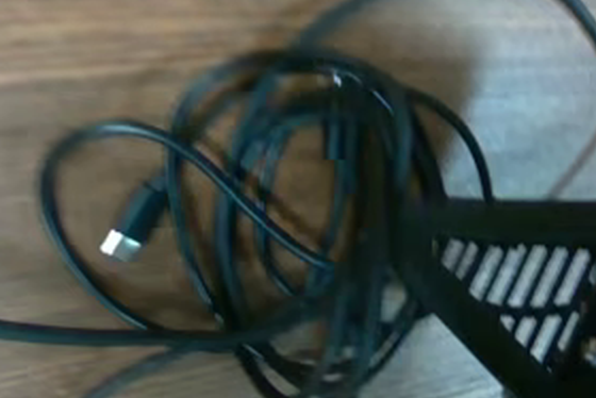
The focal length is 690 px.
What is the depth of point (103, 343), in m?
0.199
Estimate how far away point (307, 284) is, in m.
0.226
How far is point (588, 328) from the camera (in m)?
0.159
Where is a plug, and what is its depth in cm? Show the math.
Position in the image: (145, 205)
Endpoints: (115, 258), (161, 181)
Apparent size = sqrt((161 - 115)^2 + (258 - 181)^2) = 90 px
Physical size: about 2.6 cm
Depth = focal length * physical size / apparent size = 690 * 2.6 / 90 = 19.9 cm
